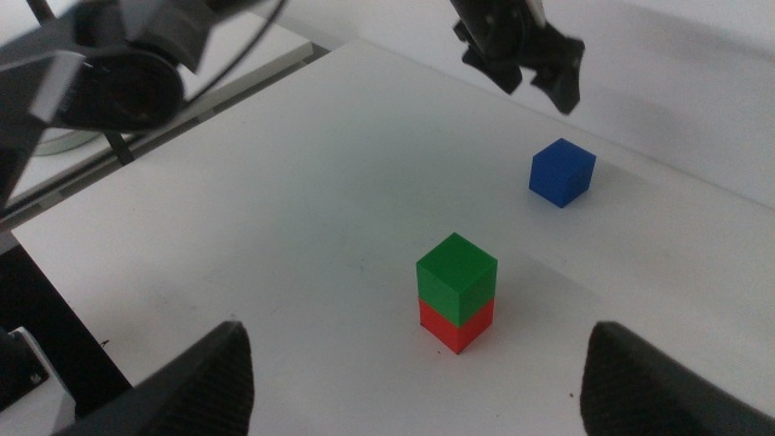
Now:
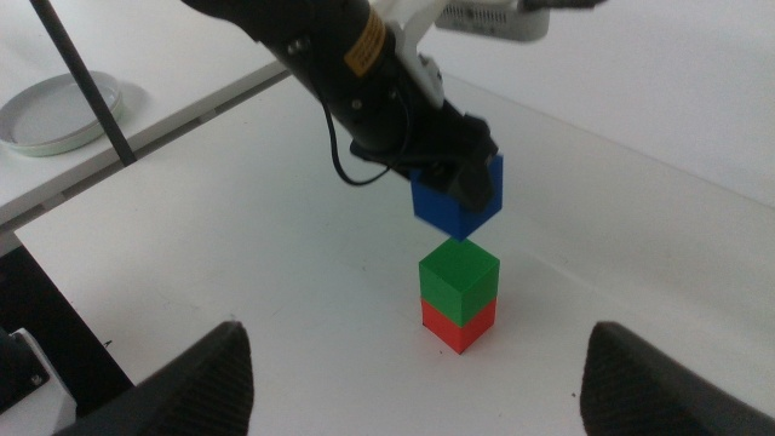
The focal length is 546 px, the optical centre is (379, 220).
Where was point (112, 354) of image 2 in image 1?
[109, 353]
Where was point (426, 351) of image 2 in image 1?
[424, 351]
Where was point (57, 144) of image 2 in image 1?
[55, 143]
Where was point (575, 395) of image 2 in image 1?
[574, 395]
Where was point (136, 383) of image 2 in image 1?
[135, 382]
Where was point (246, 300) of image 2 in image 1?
[244, 300]
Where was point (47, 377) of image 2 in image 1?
[46, 375]
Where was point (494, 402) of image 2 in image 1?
[492, 403]
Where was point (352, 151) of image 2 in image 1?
moved
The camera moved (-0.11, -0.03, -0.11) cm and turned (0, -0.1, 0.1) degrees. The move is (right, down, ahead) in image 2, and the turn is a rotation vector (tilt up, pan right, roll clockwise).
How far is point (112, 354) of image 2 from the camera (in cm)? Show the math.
Same point in image 1: (109, 353)
Lens distortion: small
Corrected for the turn = (109, 353) rotated by (0, 0.1, -0.1) degrees = (110, 353)
Disparity in x = 110 − 112 = -2 px, too small to triangulate
Depth ≈ 53.9 cm
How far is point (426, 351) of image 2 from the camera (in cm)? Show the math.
Same point in image 1: (424, 351)
Lens distortion: small
Corrected for the turn = (424, 351) rotated by (0, 0.1, -0.1) degrees = (425, 351)
Disparity in x = 425 − 426 = -1 px, too small to triangulate
Depth ≈ 51.6 cm
